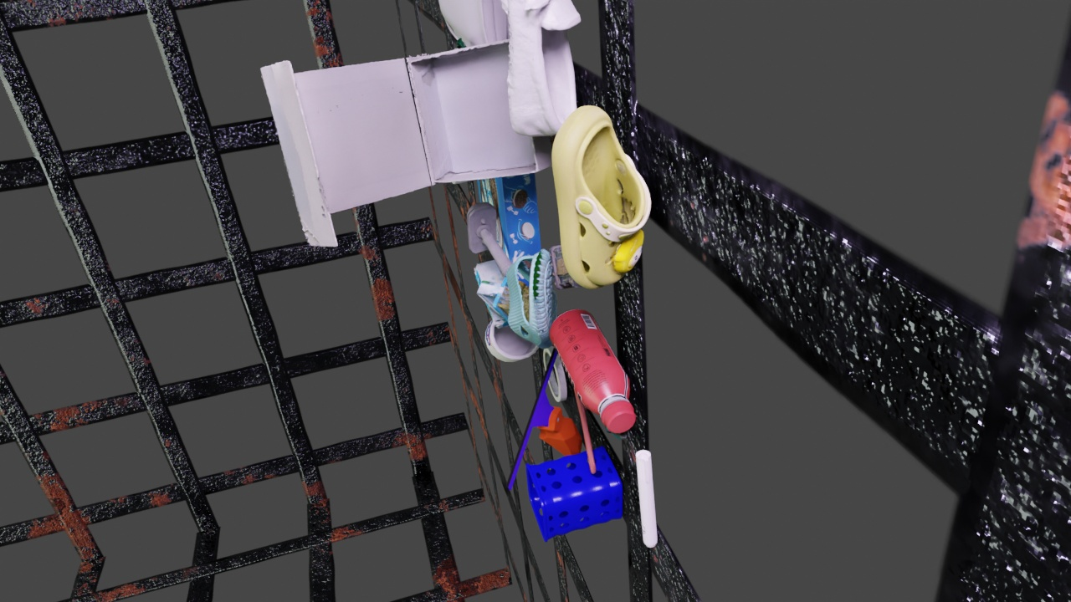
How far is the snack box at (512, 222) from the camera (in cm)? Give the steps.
Edge pixels: (504, 177), (515, 259)
True size across the view ≈ 13.3 cm
Size in pixels = √((515 − 504)² + (259 − 177)²) = 83 px
Focal length ≈ 770 px
Distance = focal length × true size ÷ size in pixels = 770 × 13.3 ÷ 83 = 123.4 cm
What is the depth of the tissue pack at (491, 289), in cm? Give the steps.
Edge pixels: (486, 260), (498, 325)
True size across the view ≈ 11.2 cm
Size in pixels = √((498 − 486)² + (325 − 260)²) = 66 px
Distance = focal length × true size ÷ size in pixels = 770 × 11.2 ÷ 66 = 130.7 cm
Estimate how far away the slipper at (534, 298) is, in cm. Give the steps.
Edge pixels: (540, 249), (543, 348)
True size across the view ≈ 13.6 cm
Size in pixels = √((543 − 540)² + (348 − 249)²) = 99 px
Distance = focal length × true size ÷ size in pixels = 770 × 13.6 ÷ 99 = 105.8 cm
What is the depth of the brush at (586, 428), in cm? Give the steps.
Edge pixels: (578, 393), (594, 474)
True size across the view ≈ 11.1 cm
Size in pixels = √((594 − 578)² + (474 − 393)²) = 83 px
Distance = focal length × true size ÷ size in pixels = 770 × 11.1 ÷ 83 = 103.0 cm
